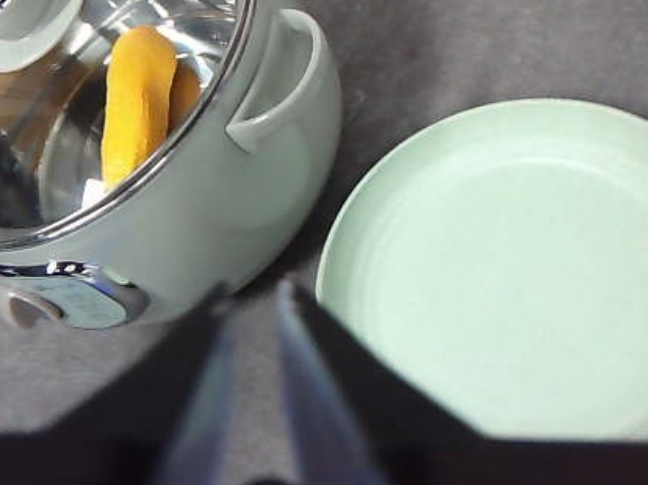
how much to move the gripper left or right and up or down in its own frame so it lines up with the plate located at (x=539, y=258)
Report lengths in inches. 5.6 in right / 4.0 in down
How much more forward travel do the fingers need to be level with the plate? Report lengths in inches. approx. 7.8 in
